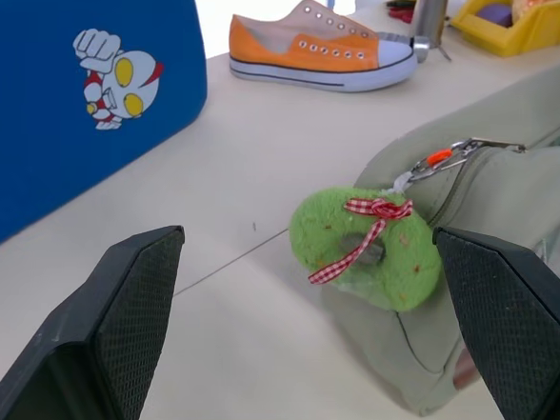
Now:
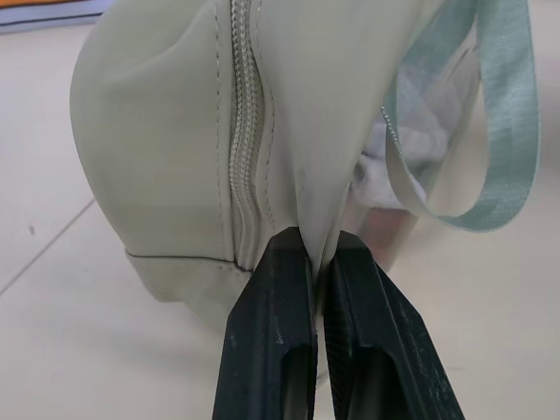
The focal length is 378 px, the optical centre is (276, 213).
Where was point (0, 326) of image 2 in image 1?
[228, 284]
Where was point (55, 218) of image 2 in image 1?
[271, 224]
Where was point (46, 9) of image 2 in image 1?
[286, 71]
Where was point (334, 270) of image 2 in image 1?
on the gripper
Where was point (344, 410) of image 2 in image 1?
on the gripper
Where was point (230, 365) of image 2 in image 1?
on the gripper
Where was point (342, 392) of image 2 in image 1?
on the gripper
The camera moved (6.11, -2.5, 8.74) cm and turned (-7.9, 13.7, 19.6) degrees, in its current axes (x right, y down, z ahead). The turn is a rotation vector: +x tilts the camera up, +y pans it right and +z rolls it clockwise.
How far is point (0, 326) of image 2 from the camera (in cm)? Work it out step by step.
Match in image 1: (228, 284)
Lens distortion: too large to triangulate
Depth by eye: about 21.2 cm
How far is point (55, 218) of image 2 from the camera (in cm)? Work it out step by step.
Match in image 1: (271, 224)
Lens distortion: small
Without the rotation = (271, 224) rotated by (7.9, -13.7, -19.6) degrees = (175, 189)
Parallax in x = 175 - 55 = 120 px
Pixels from centre = 175 - 276 = -101 px
Depth = (focal length * move right - pixels from centre * move ahead) / parallax = (378 * 6.11 - (-101) * 8.74) / 120 = (2309.58 - (-882.74)) / 120 = 3192.32 / 120 = 26.6 cm
